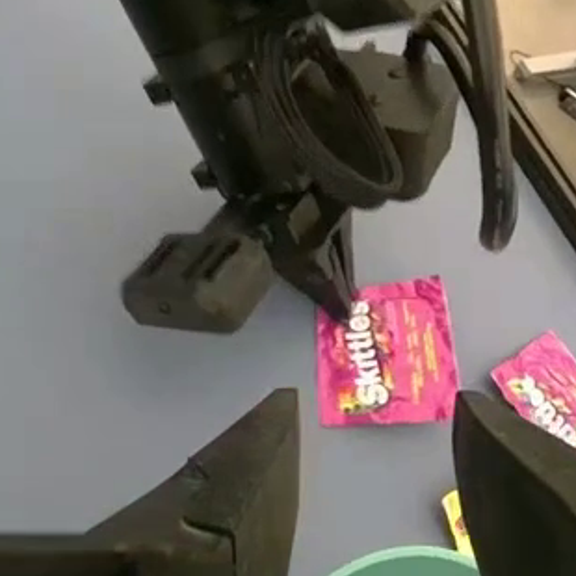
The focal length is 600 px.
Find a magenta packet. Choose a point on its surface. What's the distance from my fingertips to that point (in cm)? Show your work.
Where the fingertips would meet: at (385, 409), depth ≈ 10.9 cm
Magenta packet: at (385, 352), depth ≈ 31.4 cm
Ahead = object depth - fingertip depth = 31.4 - 10.9 = 20.5 cm
Right of the fingertips ≈ 2.0 cm
Down from the fingertips ≈ 0.5 cm
Straight-line distance = √(ahead² + right² + down²) = √(20.5² + 2.0² + 0.5²) = 20.6 cm
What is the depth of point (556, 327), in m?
0.387
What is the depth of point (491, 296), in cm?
37.5
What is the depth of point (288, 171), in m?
0.242
